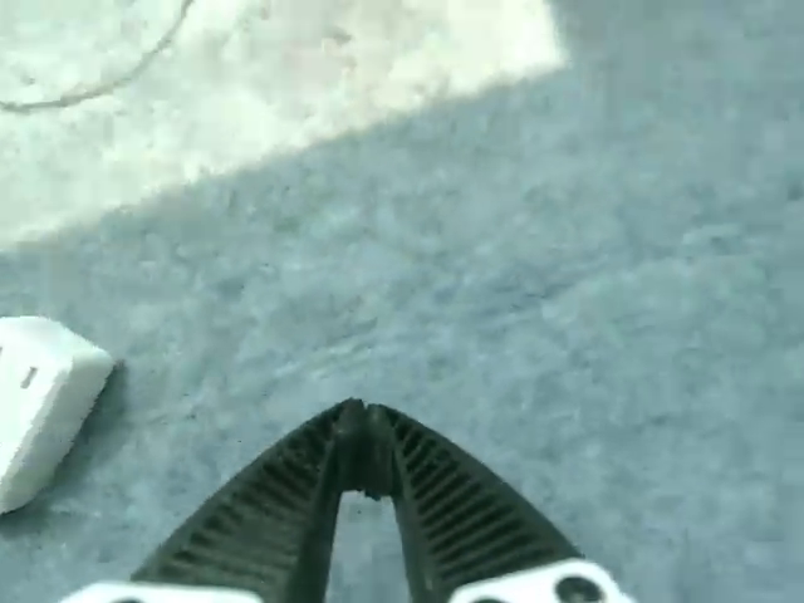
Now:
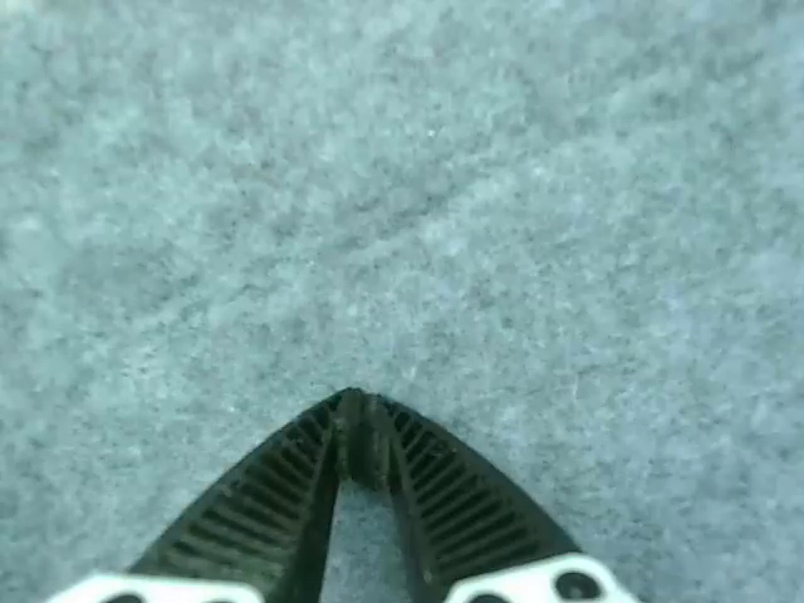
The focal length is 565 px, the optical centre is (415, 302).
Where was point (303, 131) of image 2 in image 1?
[464, 233]
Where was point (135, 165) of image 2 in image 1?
[345, 242]
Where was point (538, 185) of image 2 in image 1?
[627, 286]
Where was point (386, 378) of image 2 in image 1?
[501, 413]
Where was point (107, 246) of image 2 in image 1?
[314, 294]
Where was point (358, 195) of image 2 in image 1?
[497, 279]
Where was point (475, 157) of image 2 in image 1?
[583, 262]
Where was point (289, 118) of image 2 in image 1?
[456, 224]
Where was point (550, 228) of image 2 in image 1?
[634, 316]
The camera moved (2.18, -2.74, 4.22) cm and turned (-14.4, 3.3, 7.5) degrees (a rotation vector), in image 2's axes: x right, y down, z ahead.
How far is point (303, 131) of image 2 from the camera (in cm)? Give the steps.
Same point in image 1: (464, 233)
Lens distortion: small
With the camera's turn undone = (464, 233) rotated by (14.4, -3.3, -7.5) degrees = (414, 78)
Parallax in x = 414 - 303 = 111 px
Pixels from centre = 414 - 415 = -1 px
Depth = (focal length × move right - pixels from centre × move ahead) / parallax = (565 × 2.18 - (-1) × 4.22) / 111 = (1231.7 - (-4.22)) / 111 = 1235.92 / 111 = 11.1 cm
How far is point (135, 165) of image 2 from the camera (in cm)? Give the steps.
Same point in image 1: (345, 242)
Lens distortion: small
With the camera's turn undone = (345, 242) rotated by (14.4, -3.3, -7.5) degrees = (289, 103)
Parallax in x = 289 - 135 = 154 px
Pixels from centre = 289 - 415 = -126 px
Depth = (focal length × move right - pixels from centre × move ahead) / parallax = (565 × 2.18 - (-126) × 4.22) / 154 = (1231.7 - (-531.72)) / 154 = 1763.42 / 154 = 11.5 cm
